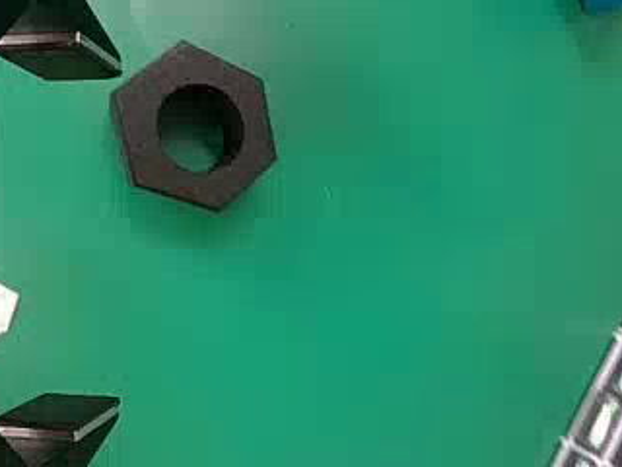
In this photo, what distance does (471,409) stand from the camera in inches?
17.65

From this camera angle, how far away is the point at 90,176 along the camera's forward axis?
275mm

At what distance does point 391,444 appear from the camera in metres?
0.40

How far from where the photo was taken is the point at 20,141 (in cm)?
25.9

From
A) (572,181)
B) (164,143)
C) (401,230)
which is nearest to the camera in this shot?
(164,143)

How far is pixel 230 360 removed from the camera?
0.33 meters

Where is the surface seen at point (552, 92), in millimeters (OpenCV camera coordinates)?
(267, -156, 451)

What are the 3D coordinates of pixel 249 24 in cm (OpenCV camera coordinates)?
(-4.4, -15.3, 30.8)

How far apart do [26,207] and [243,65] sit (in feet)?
0.56

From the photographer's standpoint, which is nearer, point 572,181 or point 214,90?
point 214,90

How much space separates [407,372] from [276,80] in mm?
290

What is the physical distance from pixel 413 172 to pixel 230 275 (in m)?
0.19

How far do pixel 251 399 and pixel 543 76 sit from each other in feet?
1.44

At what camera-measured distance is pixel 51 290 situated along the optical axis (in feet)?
0.89

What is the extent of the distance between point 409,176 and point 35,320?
0.31 metres

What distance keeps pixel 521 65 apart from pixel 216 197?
358mm

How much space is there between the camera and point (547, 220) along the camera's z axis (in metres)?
0.47

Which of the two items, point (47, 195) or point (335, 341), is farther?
point (335, 341)

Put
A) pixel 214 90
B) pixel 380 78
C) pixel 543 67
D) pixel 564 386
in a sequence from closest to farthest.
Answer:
pixel 214 90, pixel 380 78, pixel 543 67, pixel 564 386

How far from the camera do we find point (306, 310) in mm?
350

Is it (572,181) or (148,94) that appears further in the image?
(572,181)

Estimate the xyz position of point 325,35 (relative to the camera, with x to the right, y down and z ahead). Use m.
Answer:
(0.012, -0.157, 0.333)

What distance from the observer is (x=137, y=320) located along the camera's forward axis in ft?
0.97
